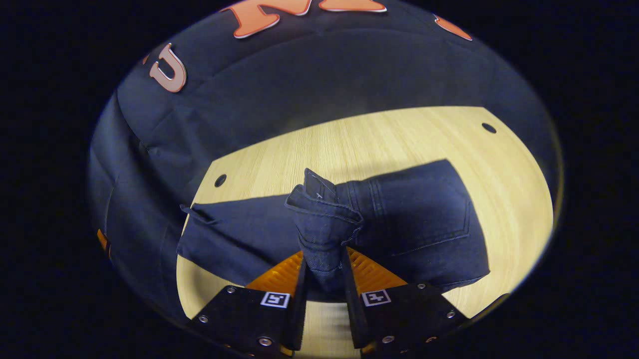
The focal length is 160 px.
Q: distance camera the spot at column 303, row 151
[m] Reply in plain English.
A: The depth of the spot at column 303, row 151 is 0.385m.
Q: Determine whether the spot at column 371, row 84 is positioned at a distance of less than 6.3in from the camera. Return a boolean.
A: false
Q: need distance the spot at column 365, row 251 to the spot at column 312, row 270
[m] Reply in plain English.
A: The distance separating the spot at column 365, row 251 and the spot at column 312, row 270 is roughly 0.071m.
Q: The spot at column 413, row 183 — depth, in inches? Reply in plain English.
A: The spot at column 413, row 183 has a depth from the camera of 7.5in.
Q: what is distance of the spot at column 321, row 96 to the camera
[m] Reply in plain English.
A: The estimated depth of the spot at column 321, row 96 from the camera is 0.360m.
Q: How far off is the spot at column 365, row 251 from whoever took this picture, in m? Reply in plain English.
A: The distance from the camera to the spot at column 365, row 251 is 0.159m.
